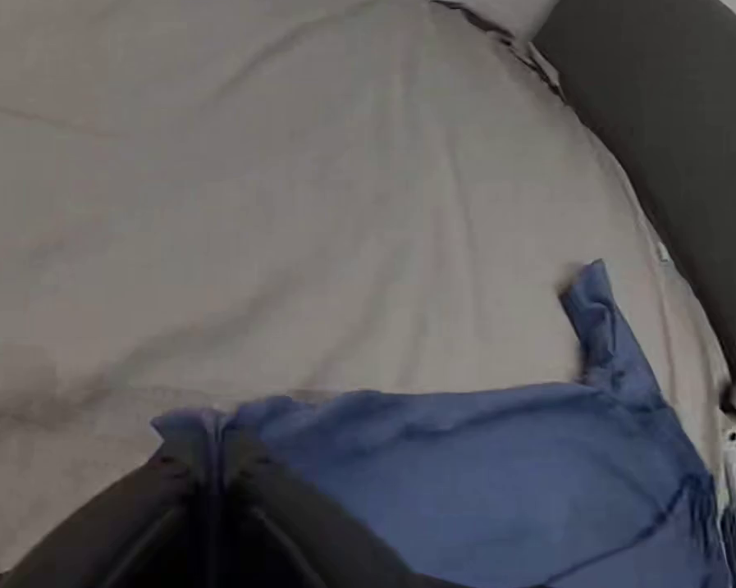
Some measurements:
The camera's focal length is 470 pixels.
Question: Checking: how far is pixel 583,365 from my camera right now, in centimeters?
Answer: I'd estimate 46.4 centimeters.

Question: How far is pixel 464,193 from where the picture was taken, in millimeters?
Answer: The depth is 498 millimeters.

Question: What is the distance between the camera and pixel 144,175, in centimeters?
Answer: Pixel 144,175 sits about 27.5 centimeters away.

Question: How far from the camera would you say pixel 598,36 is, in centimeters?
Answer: I'd say 109.1 centimeters.

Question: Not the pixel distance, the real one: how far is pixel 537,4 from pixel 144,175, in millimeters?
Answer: Best guess: 1397 millimeters.

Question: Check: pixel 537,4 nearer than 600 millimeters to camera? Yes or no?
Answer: no

